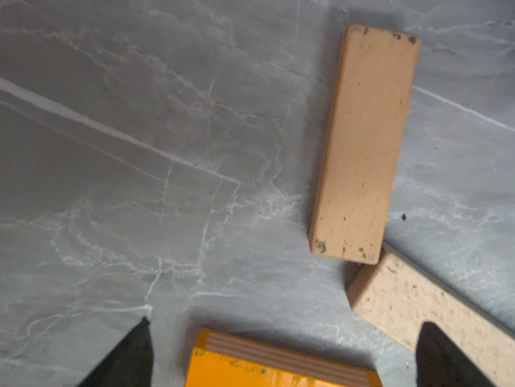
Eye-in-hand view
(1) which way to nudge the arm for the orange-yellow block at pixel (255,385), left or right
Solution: Left
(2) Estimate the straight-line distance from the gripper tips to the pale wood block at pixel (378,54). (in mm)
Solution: 100mm
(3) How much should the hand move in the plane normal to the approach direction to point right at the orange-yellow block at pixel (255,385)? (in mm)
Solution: Left by 14mm, down by 64mm
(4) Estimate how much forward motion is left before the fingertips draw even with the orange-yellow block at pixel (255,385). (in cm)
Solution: 2.7cm
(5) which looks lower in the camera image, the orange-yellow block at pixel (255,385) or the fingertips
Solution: The orange-yellow block at pixel (255,385)
